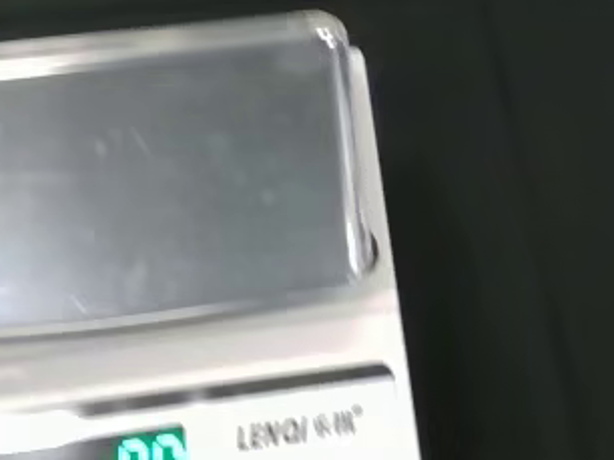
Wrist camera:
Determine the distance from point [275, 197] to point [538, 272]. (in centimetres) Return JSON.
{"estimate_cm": 12.8}
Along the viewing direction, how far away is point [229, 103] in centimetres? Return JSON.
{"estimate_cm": 51.5}
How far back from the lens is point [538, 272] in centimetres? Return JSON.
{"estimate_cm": 52.7}
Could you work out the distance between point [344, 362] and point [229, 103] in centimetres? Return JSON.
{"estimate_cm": 13.1}
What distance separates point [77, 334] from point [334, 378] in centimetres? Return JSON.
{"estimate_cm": 9.3}
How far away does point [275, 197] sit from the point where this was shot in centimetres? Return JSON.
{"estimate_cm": 47.5}
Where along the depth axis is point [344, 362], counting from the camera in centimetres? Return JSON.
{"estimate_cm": 44.5}
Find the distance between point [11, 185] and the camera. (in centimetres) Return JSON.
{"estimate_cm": 49.5}
